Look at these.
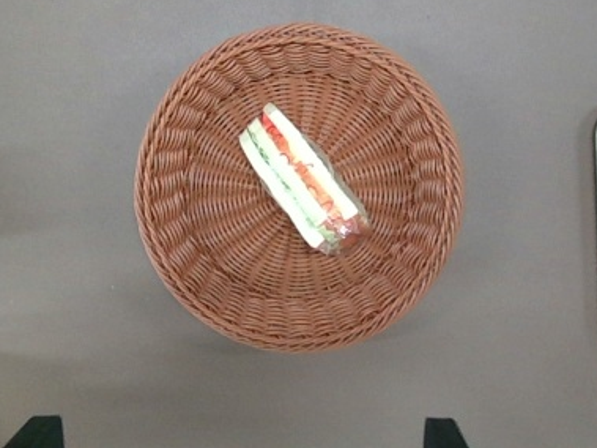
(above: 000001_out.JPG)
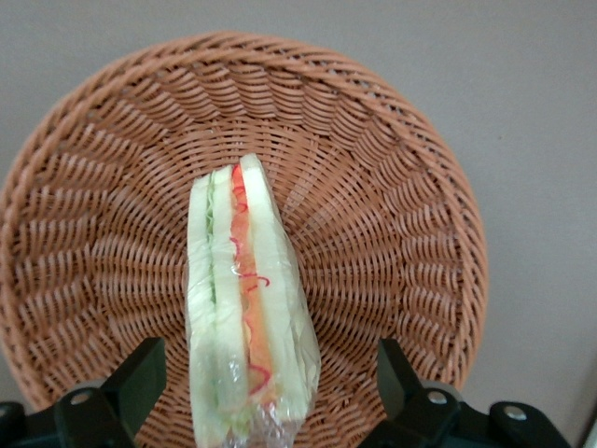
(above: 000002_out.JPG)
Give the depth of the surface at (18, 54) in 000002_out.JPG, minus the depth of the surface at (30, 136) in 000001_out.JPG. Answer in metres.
-0.344
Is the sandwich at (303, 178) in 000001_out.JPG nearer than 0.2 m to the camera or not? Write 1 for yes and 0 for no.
0
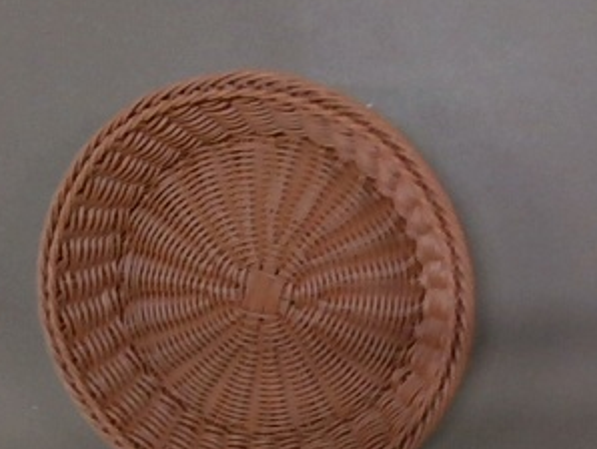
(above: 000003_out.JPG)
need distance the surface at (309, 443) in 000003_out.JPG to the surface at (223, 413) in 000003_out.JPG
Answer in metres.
0.068
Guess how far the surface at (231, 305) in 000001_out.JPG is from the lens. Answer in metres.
0.580
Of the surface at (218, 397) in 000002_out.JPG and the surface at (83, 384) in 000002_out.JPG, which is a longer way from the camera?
surface at (83, 384) in 000002_out.JPG
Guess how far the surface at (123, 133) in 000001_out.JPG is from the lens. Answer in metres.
0.588
